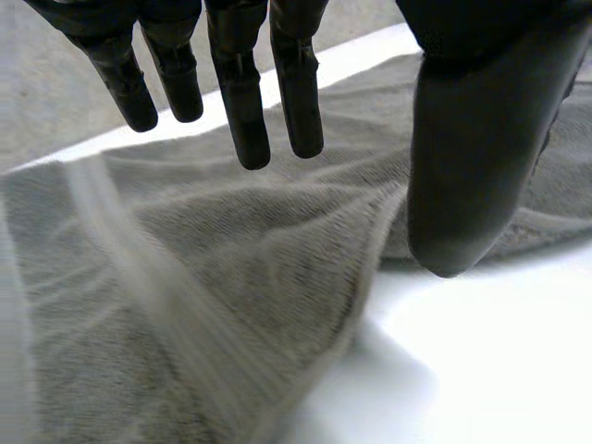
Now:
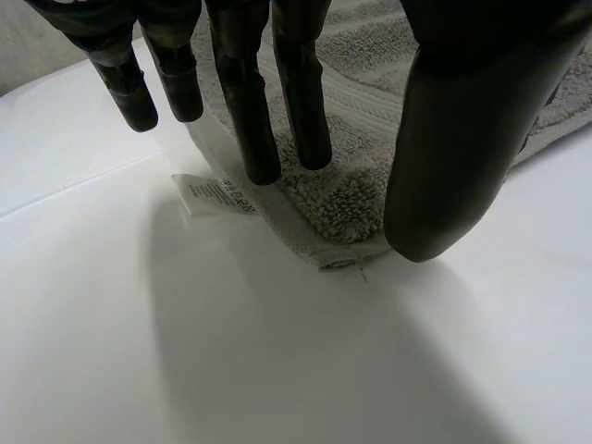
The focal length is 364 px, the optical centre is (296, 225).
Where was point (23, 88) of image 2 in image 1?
out of view
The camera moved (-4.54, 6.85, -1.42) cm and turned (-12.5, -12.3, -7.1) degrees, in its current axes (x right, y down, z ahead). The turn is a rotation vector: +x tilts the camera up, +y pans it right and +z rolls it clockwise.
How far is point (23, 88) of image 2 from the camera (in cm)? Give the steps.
Same point in image 1: out of view, so can't triangulate
Estimated depth ≈ 60.9 cm
